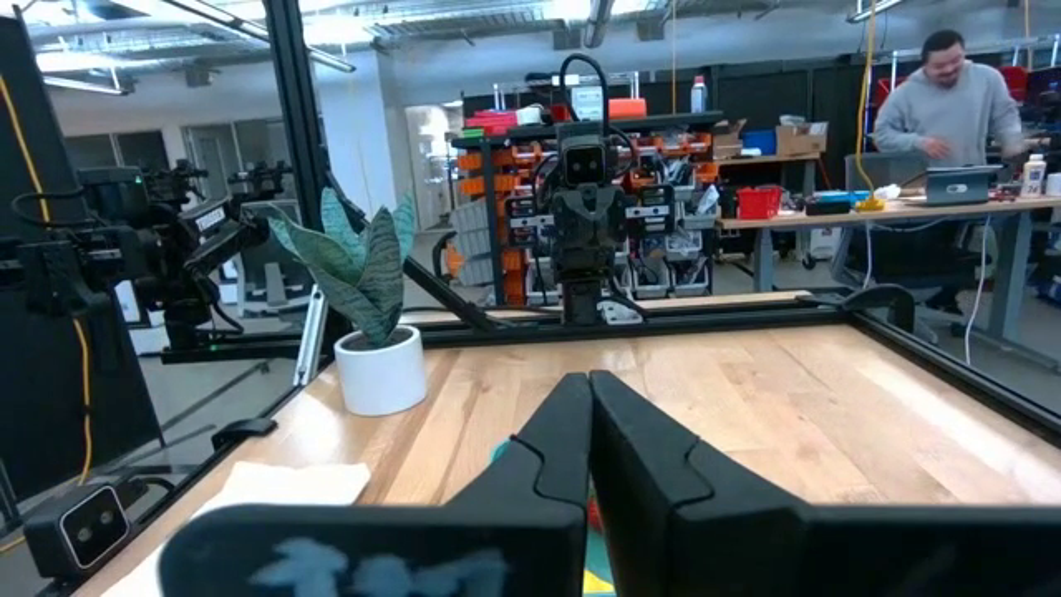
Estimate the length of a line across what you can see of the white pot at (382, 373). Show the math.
Physical span ≈ 8.9 cm
Edges: (340, 378), (424, 365)
Span in pixels = sqrt((424 - 340)^2 + (378 - 365)^2) = 85 px
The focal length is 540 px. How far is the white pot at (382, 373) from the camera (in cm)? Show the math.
Depth = focal length * physical span / span in pixels = 540 * 8.9 / 85 = 56.5 cm
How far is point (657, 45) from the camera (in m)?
4.621
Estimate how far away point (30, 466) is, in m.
1.942
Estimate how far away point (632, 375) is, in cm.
62.6
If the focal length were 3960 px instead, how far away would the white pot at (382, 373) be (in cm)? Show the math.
Depth = focal length * physical span / span in pixels = 3960 * 8.9 / 85 = 414.6 cm
